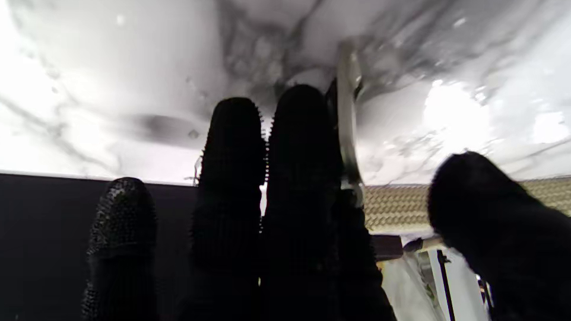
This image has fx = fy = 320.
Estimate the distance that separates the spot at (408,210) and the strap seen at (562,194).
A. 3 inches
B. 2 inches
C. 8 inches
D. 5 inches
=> D. 5 inches
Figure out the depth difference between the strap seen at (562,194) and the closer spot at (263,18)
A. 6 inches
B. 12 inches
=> A. 6 inches
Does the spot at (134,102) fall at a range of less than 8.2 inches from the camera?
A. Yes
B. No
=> A. Yes
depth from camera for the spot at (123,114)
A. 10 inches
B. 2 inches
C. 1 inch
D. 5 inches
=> D. 5 inches
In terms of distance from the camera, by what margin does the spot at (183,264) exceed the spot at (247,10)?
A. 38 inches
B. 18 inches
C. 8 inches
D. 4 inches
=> D. 4 inches
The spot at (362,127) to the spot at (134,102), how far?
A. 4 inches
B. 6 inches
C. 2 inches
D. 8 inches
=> A. 4 inches
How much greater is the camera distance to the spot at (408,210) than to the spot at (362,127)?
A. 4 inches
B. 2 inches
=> A. 4 inches
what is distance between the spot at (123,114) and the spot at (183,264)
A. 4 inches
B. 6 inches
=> A. 4 inches
